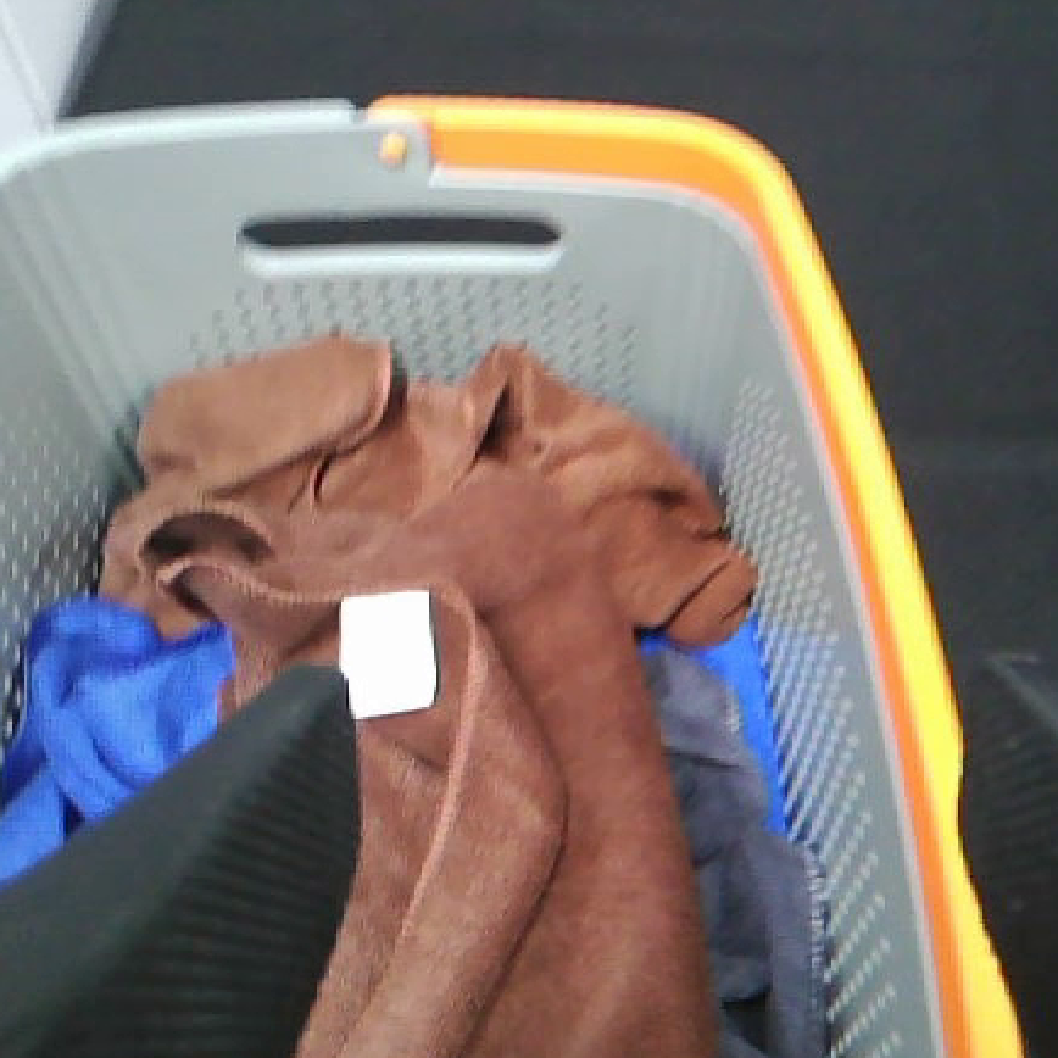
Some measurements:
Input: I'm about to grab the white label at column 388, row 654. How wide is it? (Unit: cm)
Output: 2.7 cm.
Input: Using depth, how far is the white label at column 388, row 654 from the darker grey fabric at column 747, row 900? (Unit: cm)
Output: 12.7 cm.
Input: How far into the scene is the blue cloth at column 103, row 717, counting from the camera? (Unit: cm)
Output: 36.9 cm.
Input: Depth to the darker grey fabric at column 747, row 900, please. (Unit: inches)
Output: 13.9 in.
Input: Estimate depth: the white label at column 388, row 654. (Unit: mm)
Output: 350 mm.
